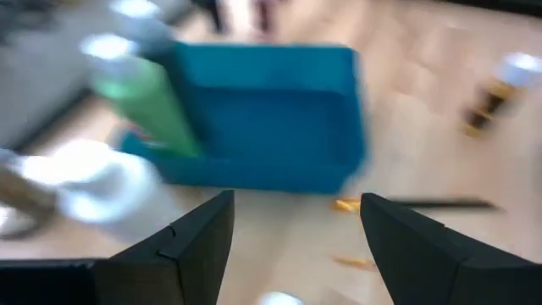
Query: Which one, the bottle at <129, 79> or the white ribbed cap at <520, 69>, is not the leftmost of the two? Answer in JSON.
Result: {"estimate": "the white ribbed cap"}
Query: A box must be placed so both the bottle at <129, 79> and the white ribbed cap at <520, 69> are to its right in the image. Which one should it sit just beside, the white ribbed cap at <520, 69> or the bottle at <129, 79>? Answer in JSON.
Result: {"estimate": "the bottle"}
